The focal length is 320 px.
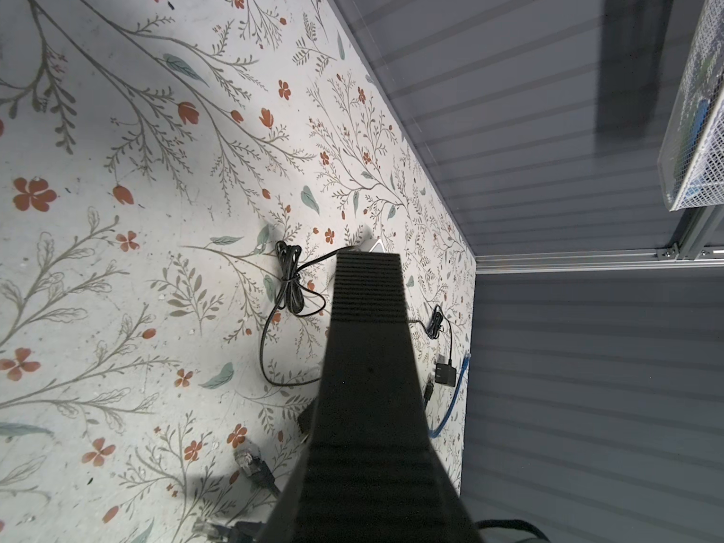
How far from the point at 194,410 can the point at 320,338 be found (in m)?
0.140

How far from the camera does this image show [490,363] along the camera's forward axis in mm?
859

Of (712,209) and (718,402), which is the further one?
(718,402)

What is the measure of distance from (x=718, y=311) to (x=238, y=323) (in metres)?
0.949

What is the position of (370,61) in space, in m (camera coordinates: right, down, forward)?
(0.013, -0.293, 0.472)

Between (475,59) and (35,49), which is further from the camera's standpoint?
(475,59)

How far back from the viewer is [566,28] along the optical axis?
380mm

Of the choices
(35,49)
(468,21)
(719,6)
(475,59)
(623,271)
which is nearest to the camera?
(35,49)

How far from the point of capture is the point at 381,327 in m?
0.096

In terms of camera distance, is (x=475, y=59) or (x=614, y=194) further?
(x=614, y=194)

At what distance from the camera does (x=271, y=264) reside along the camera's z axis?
29.0 centimetres

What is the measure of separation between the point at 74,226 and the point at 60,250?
1.4cm

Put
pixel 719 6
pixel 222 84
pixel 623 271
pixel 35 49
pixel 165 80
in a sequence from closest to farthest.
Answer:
pixel 35 49, pixel 165 80, pixel 222 84, pixel 719 6, pixel 623 271

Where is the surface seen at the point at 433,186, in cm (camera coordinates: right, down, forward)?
(14.6, -16.1, 64.1)

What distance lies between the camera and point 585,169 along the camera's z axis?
0.570m

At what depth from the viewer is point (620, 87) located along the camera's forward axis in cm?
43.0

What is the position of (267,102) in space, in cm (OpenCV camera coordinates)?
(-8.6, -14.5, 29.1)

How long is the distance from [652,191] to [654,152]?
0.369 feet

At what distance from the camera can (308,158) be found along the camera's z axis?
1.099 ft

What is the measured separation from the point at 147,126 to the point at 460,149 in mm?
522

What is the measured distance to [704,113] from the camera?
0.317m

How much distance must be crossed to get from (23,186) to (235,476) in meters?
0.226

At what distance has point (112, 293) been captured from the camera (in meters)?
0.192
